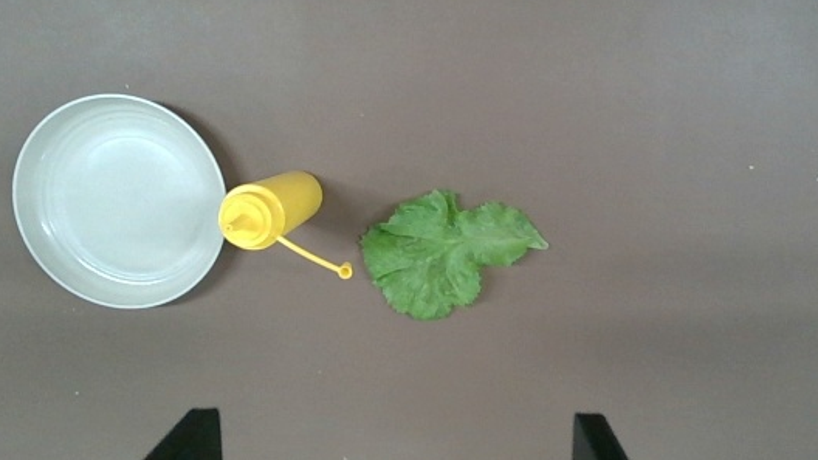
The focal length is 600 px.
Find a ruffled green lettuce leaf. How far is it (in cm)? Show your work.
Position in the image: (442, 250)
Opposite edges: (383, 293), (503, 203)
Span in pixels = √((503 − 383)² + (293 − 203)²) = 150 px
Physical span ≈ 14.1 cm
Depth = focal length × physical span ÷ span in pixels = 600 × 14.1 ÷ 150 = 56.4 cm
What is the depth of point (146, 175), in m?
0.559
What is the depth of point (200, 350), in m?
0.591
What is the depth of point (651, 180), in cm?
55.2
